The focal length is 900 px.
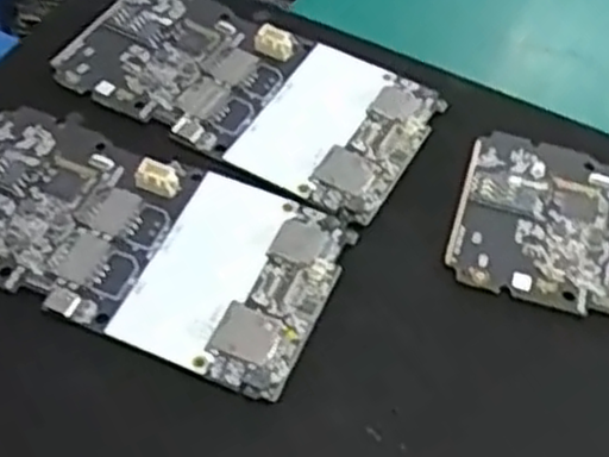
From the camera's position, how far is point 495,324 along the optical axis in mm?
276

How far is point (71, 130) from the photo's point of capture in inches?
12.14

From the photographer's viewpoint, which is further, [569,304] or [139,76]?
[139,76]

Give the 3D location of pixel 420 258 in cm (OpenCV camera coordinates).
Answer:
(3.7, 1.0, 28.5)

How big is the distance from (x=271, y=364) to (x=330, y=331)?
0.074 feet

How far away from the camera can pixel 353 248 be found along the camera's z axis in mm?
285

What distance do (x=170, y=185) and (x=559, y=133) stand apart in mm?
138

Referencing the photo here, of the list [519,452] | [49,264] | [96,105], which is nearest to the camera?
[519,452]

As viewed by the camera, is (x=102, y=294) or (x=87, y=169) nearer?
(x=102, y=294)

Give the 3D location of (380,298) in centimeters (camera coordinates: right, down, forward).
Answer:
(2.3, 2.1, 27.6)

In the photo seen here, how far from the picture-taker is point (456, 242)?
0.288 m

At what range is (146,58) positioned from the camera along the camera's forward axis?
32.8cm

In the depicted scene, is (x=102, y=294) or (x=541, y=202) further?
(x=541, y=202)

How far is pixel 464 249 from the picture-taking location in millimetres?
286

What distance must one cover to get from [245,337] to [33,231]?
78mm

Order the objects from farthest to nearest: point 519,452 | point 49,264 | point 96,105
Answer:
point 96,105, point 49,264, point 519,452

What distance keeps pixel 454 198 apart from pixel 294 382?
0.086 meters

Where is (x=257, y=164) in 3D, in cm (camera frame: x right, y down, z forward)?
(-1.6, -2.1, 30.0)

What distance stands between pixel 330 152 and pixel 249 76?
0.045m

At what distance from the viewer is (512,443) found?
252mm

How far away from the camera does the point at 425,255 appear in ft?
0.936

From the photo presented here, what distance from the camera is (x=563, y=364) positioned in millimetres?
267

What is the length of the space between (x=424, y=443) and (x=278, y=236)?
3.10 inches
